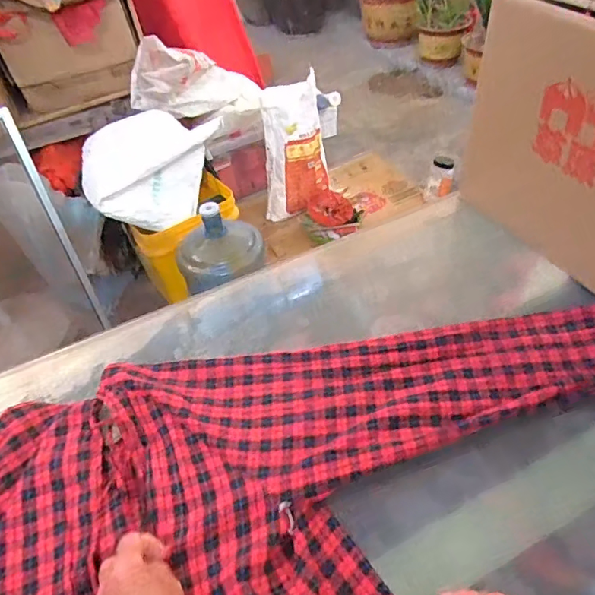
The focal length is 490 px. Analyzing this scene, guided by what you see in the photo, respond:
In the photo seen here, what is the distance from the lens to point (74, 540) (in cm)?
48.0

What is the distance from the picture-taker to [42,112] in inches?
73.11

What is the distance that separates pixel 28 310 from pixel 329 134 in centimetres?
171.1

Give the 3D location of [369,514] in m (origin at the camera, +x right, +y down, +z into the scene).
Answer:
(0.070, 0.211, 0.466)

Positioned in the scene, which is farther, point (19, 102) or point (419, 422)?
point (19, 102)

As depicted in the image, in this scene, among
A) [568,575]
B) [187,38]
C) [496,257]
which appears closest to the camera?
[568,575]

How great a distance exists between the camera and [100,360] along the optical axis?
0.65 metres

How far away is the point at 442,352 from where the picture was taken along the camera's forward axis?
58.1cm

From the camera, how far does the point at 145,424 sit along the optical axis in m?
0.54

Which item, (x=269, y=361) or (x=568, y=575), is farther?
(x=269, y=361)

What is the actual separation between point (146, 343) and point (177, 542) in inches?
11.28

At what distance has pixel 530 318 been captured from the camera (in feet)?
1.98

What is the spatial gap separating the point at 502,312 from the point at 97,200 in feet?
3.94

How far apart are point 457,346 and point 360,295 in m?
0.15

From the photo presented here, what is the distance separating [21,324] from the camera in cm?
180.3

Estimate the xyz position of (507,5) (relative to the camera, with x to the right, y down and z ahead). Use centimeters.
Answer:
(26.0, -36.0, 60.2)

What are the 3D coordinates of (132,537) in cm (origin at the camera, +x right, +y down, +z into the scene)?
(-14.0, 20.5, 41.4)

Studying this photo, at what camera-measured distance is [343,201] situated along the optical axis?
6.559 ft

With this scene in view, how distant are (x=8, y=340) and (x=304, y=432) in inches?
63.75

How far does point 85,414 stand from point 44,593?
0.617ft

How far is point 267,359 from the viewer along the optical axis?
0.59 metres

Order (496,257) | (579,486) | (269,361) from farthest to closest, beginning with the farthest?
(496,257)
(269,361)
(579,486)

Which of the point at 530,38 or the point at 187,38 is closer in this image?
the point at 530,38
